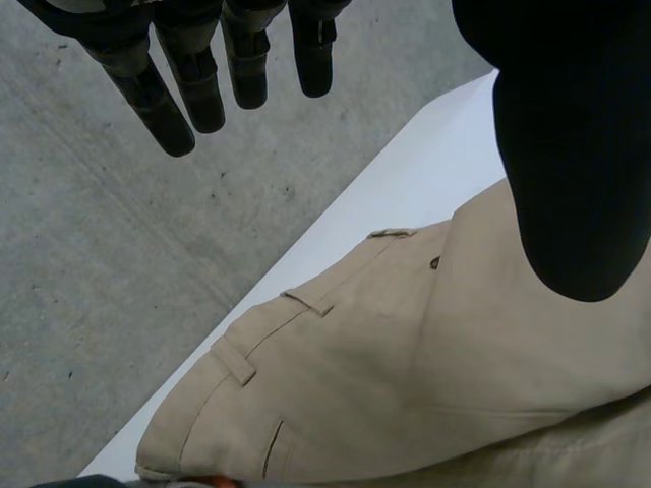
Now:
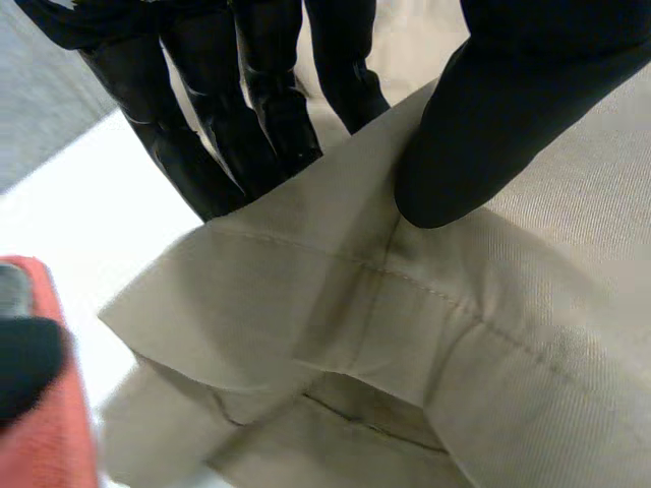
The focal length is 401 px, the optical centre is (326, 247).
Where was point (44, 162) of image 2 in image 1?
[185, 356]
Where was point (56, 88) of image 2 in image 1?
[195, 291]
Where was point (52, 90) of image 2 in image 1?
[192, 294]
